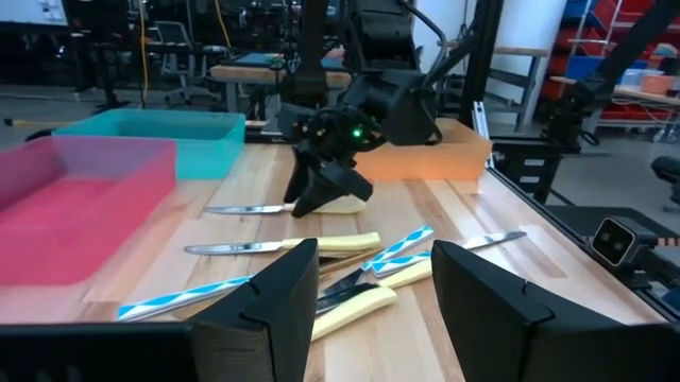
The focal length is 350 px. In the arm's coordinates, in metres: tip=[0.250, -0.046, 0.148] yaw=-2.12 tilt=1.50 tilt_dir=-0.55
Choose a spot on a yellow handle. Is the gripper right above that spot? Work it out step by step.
Yellow handle: pixel (376, 297)
Going straight down, the gripper lands: below the image
Gap right in the image ~ 0.028 m
Gap up in the image ~ 0.144 m
Image right, in the arm's axes = (cos(yaw), sin(yaw)) = (cos(-2.12), sin(-2.12)) = (-0.522, -0.853)
Image up, in the arm's axes = (-sin(yaw), cos(yaw)) = (0.853, -0.522)
Move = gap right * image right + gap up * image up = 0.028 * (-0.522, -0.853) + 0.144 * (0.853, -0.522) = (0.108, -0.099) m
New position = tip + move = (0.250, -0.046) + (0.108, -0.099) = (0.358, -0.145) m
Distance to move = sqrt(0.108**2 + (-0.099)**2) = 0.147 m
Lined up (within 0.02 m)? 0.147 >= 0.02, so no
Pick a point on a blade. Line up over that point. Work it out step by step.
Blade: pixel (218, 249)
Going straight down, the gripper lands: below the image
Gap right in the image ~ -0.136 m
Gap up in the image ~ 0.222 m
Image right, in the arm's axes = (cos(yaw), sin(yaw)) = (cos(-2.12), sin(-2.12)) = (-0.522, -0.853)
Image up, in the arm's axes = (-sin(yaw), cos(yaw)) = (0.853, -0.522)
Move = gap right * image right + gap up * image up = -0.136 * (-0.522, -0.853) + 0.222 * (0.853, -0.522) = (0.260, 0.000) m
New position = tip + move = (0.250, -0.046) + (0.260, 0.000) = (0.510, -0.046) m
Distance to move = sqrt(0.260**2 + 0.000**2) = 0.260 m
Lined up to begin with (within 0.02 m)? 0.260 >= 0.02, so no
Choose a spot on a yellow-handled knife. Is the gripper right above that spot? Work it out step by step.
Yellow-handled knife: pixel (355, 242)
Going straight down, the gripper lands: below the image
Gap right in the image ~ 0.012 m
Gap up in the image ~ 0.233 m
Image right, in the arm's axes = (cos(yaw), sin(yaw)) = (cos(-2.12), sin(-2.12)) = (-0.522, -0.853)
Image up, in the arm's axes = (-sin(yaw), cos(yaw)) = (0.853, -0.522)
Move = gap right * image right + gap up * image up = 0.012 * (-0.522, -0.853) + 0.233 * (0.853, -0.522) = (0.192, -0.132) m
New position = tip + move = (0.250, -0.046) + (0.192, -0.132) = (0.442, -0.178) m
Distance to move = sqrt(0.192**2 + (-0.132)**2) = 0.233 m
Lined up (within 0.02 m)? 0.233 >= 0.02, so no
